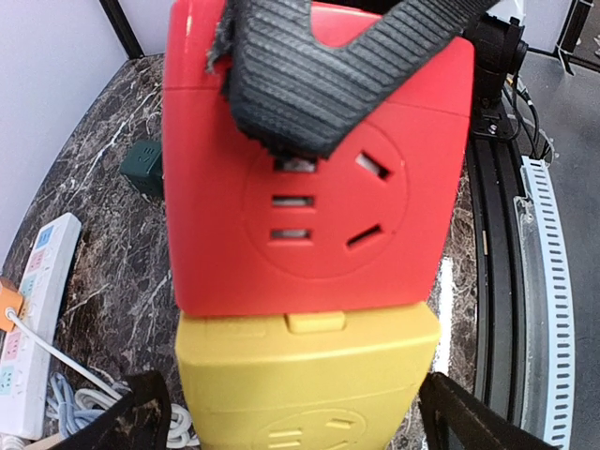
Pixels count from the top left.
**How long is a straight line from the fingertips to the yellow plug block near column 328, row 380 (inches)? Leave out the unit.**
1.6

